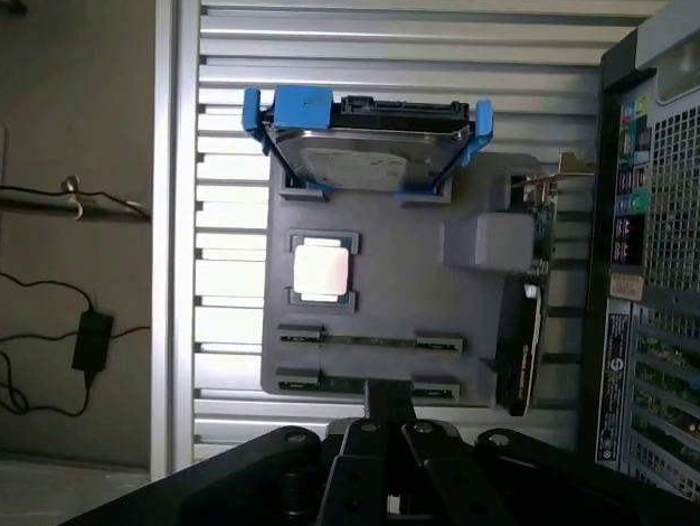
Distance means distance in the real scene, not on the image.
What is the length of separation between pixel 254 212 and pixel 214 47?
5.54 inches

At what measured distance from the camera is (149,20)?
3.806 feet

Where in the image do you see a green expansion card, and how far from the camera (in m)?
(530, 321), 0.283 m

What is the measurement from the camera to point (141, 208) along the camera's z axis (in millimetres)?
1175

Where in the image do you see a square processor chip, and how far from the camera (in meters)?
(322, 270), 0.345 meters

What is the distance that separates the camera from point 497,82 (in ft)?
1.177

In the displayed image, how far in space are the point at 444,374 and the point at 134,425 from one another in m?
1.123

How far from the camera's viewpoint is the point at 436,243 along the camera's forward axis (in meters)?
0.356

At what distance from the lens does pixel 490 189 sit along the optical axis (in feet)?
1.140

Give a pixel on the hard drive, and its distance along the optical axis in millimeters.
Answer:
(370,141), 217 millimeters

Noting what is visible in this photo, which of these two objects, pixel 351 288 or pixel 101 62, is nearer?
pixel 351 288

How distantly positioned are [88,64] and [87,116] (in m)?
0.140

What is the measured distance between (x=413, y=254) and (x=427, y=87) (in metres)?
0.137

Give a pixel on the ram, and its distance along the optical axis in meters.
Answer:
(370, 339), 0.357 meters

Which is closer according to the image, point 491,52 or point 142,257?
point 491,52

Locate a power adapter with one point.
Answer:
[92, 337]

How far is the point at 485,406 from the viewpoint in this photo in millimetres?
366

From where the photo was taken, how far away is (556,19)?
0.356 metres

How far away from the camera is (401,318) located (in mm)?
358

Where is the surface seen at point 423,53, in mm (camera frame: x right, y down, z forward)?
(60, -171, 360)

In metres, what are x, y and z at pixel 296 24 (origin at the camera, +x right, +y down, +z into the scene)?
(-0.044, -0.197, 0.363)

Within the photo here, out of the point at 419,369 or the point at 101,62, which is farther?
the point at 101,62

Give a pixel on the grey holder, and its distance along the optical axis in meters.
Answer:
(431, 303), 0.357 meters
